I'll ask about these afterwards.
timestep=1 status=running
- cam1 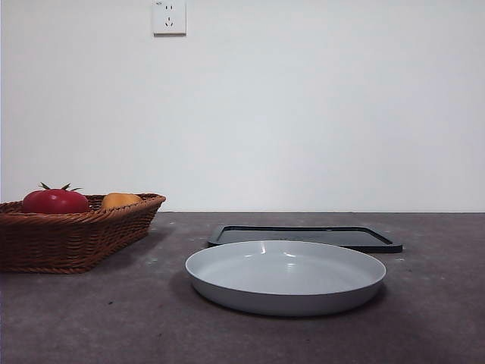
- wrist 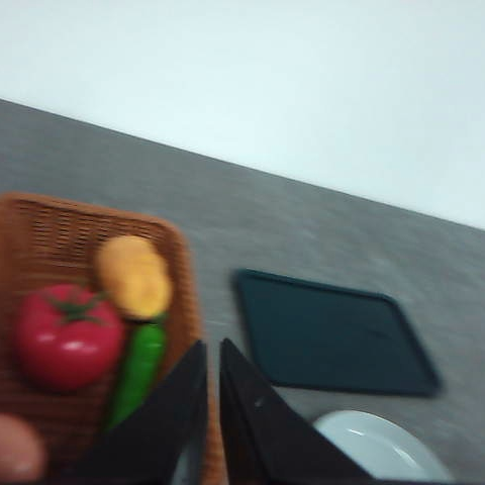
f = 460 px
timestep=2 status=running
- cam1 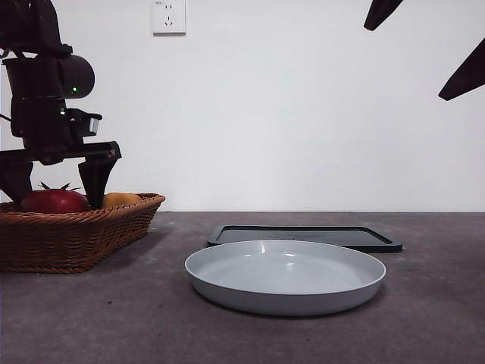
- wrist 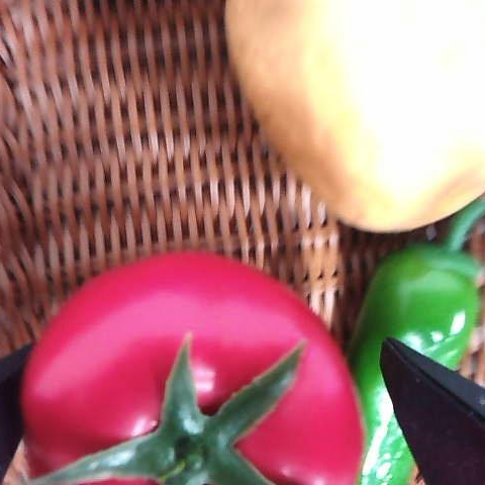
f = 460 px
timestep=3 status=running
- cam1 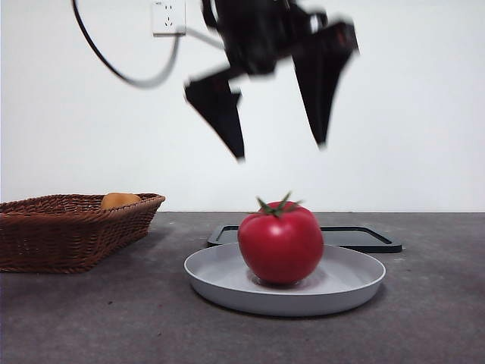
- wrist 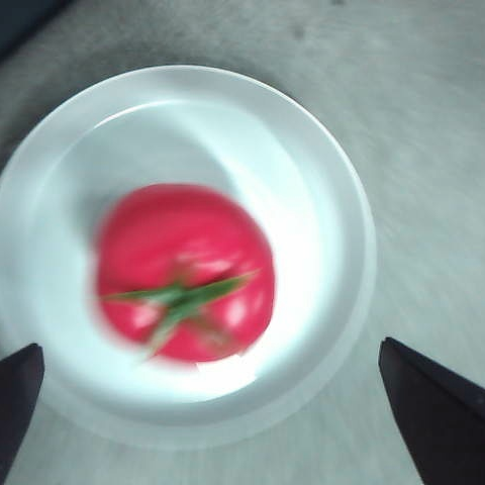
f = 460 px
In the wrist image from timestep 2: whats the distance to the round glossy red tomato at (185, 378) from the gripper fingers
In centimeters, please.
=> 3.2
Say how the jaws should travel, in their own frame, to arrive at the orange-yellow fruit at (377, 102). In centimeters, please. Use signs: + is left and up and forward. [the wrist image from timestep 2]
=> -3.6, 6.4, 0.4
